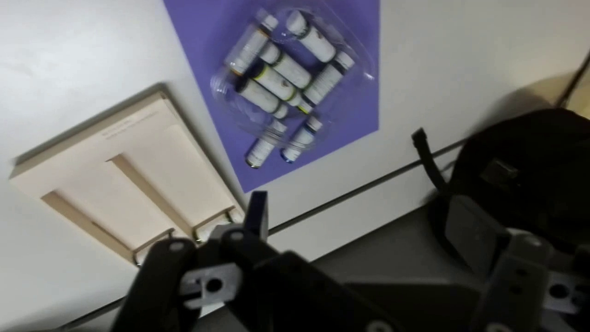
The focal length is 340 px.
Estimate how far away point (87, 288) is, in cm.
52.4
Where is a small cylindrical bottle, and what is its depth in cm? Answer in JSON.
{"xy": [273, 56], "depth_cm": 40.5}
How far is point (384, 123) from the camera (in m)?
0.596
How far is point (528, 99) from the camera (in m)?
0.761
